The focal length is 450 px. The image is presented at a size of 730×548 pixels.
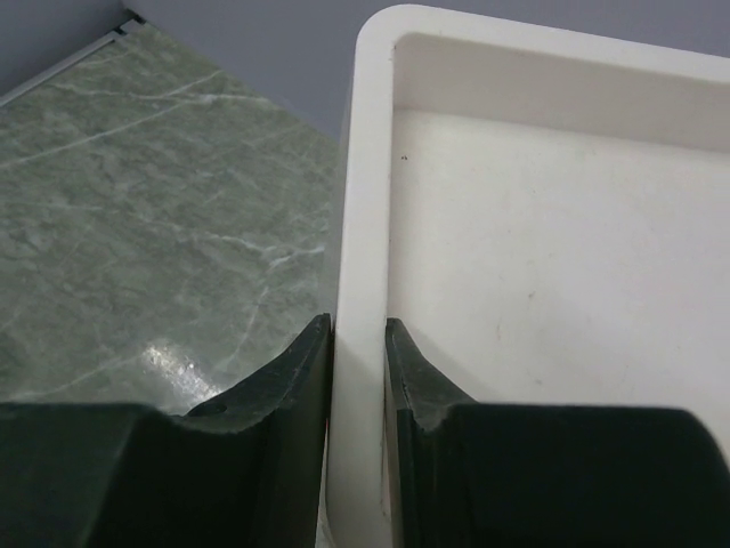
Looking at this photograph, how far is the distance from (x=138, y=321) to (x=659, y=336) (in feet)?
1.225

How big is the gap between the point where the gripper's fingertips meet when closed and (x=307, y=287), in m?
0.274

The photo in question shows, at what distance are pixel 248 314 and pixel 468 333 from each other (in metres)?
0.273

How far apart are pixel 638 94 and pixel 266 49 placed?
0.386 meters

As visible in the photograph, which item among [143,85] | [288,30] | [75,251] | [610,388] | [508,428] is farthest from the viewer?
[143,85]

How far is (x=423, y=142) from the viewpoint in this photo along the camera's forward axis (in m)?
0.196

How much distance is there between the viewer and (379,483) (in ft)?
0.391

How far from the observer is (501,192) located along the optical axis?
19.1cm

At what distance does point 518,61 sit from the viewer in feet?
0.596

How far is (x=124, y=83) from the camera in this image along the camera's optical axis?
48.4 centimetres

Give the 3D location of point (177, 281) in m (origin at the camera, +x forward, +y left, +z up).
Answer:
(0.399, 0.176, -0.009)

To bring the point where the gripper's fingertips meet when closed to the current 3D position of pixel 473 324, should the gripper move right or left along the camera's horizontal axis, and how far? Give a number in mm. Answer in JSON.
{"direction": "right", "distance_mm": 43}

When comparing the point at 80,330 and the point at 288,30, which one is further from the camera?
the point at 288,30

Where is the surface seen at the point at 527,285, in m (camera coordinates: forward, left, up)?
(0.176, -0.060, -0.006)

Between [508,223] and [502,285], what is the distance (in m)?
0.029

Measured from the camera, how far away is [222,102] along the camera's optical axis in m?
0.495

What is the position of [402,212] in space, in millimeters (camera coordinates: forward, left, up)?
(182, -11, 24)

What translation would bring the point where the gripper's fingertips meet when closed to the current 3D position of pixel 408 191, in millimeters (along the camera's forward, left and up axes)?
(37, -20, 52)

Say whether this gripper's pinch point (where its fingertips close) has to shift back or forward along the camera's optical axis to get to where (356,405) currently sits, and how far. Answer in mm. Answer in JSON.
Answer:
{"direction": "back", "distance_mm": 23}

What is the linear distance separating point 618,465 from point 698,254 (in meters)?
0.207

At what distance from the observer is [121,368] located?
360mm

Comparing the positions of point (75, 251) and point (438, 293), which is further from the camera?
point (75, 251)

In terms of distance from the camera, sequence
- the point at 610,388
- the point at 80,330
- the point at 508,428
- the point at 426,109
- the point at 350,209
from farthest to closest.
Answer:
the point at 80,330
the point at 426,109
the point at 610,388
the point at 350,209
the point at 508,428

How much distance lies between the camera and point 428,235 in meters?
0.180

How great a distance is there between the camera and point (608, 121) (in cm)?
20.3

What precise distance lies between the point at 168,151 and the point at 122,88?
3.98 inches

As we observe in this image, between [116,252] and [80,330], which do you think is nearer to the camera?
[80,330]
